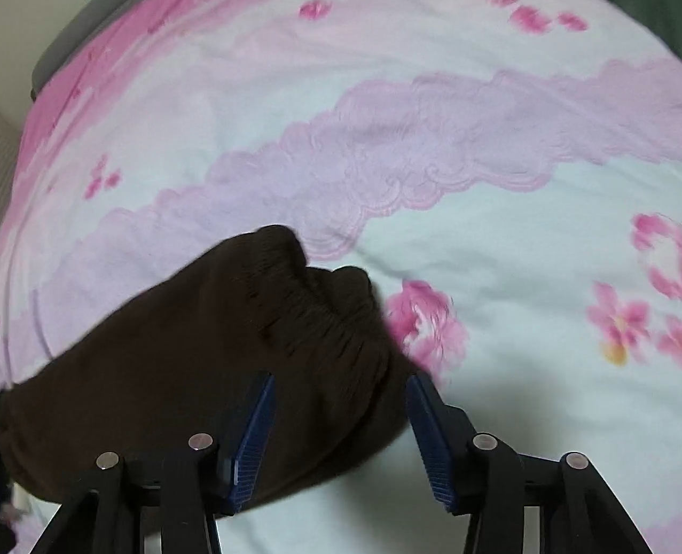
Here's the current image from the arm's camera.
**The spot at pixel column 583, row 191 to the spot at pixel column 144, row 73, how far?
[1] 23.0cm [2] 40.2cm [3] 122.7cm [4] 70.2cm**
4

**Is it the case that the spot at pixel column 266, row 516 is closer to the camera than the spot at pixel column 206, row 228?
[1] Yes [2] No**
1

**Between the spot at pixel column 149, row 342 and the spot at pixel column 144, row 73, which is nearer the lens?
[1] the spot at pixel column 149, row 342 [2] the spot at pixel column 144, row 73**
1

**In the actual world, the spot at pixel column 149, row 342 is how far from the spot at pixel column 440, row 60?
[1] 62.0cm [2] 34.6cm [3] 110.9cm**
2

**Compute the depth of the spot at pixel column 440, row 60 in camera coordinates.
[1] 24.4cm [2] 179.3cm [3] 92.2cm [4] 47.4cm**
1

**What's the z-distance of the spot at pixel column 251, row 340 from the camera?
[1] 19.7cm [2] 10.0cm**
1

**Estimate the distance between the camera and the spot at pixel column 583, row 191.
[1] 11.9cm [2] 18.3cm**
2

